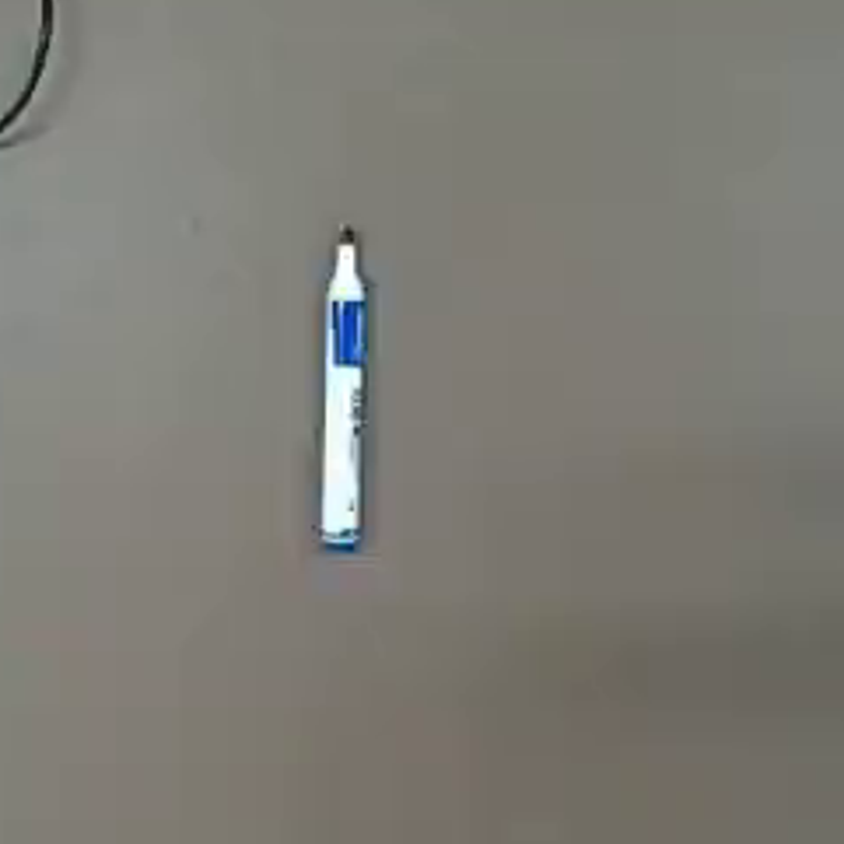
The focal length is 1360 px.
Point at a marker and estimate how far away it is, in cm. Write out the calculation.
Location: (344, 299)
Endpoints: (340, 548), (347, 229)
Apparent size = sqrt((347 - 340)^2 + (548 - 229)^2) = 319 px
True size ≈ 13.6 cm
Depth = focal length * true size / apparent size = 1360 * 13.6 / 319 = 58.0 cm
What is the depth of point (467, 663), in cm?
60.1
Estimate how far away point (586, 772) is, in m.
0.60
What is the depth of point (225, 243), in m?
0.58
